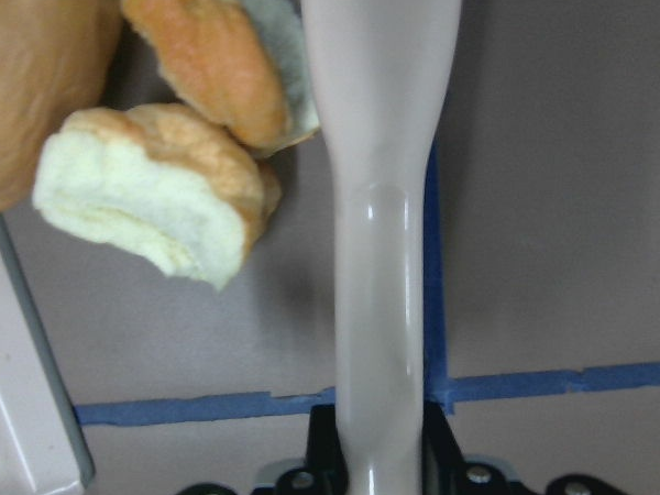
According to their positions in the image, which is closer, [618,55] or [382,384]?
[382,384]

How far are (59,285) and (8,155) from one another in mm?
67

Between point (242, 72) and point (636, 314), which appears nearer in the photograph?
point (242, 72)

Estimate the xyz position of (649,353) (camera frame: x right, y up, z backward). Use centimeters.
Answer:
(12.2, -4.1, -19.3)

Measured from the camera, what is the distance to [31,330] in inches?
7.27

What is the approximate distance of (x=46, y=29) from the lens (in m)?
0.124

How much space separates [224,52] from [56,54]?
4.2 cm

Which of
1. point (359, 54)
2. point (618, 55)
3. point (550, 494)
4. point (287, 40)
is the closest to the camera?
point (550, 494)

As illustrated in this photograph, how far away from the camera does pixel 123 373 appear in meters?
0.189

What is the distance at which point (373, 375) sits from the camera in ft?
0.435

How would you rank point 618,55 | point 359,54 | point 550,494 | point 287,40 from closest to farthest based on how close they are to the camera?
point 550,494
point 359,54
point 287,40
point 618,55

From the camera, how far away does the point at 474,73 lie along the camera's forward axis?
0.567 ft

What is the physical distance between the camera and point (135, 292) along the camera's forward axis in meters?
0.183

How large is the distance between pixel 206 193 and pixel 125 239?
2.9 cm

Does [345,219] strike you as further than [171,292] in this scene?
No

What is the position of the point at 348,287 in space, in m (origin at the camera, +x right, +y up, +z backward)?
(0.005, -0.011, -0.136)

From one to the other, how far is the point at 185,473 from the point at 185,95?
14.3 cm

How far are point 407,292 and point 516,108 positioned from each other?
0.085 m

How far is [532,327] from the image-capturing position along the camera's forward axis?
0.624 ft

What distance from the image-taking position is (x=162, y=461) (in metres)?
0.196

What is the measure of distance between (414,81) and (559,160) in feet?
0.260

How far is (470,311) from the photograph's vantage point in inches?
7.42

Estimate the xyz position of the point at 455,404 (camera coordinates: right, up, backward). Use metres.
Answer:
(0.048, -0.060, -0.195)
